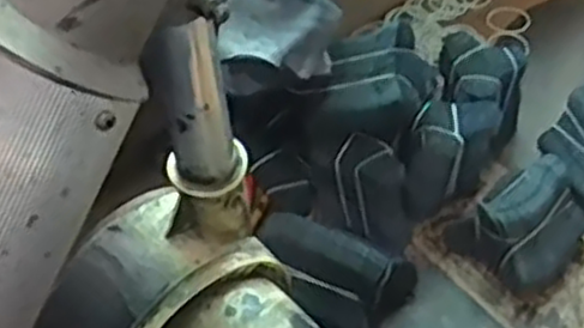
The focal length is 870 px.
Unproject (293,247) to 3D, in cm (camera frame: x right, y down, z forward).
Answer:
(0.1, 6.0, 63.3)

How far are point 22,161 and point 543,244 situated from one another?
1.529 feet

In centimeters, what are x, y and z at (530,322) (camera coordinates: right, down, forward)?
(17.4, 11.5, 64.5)

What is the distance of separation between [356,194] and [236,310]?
0.241 meters

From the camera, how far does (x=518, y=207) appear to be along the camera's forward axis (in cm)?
64.0

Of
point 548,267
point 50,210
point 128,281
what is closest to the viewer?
point 50,210

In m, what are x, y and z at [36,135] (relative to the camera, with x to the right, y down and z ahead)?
(-0.079, -0.009, 0.268)

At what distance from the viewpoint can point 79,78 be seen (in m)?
0.265

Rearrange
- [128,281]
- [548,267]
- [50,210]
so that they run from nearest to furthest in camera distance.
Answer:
1. [50,210]
2. [128,281]
3. [548,267]

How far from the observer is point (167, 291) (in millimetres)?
438

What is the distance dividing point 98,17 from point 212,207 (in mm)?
189

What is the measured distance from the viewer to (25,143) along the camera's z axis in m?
0.268

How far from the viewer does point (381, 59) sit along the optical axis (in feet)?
2.113

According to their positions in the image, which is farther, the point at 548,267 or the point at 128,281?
the point at 548,267

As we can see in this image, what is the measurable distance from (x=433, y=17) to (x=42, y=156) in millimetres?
652

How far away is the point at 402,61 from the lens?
64.0cm

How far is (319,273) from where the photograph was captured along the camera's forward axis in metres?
0.633

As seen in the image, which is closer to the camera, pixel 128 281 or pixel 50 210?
pixel 50 210

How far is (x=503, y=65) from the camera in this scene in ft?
2.309

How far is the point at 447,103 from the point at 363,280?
0.164 meters

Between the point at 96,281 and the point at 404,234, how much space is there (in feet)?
0.989

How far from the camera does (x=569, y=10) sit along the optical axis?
843 millimetres
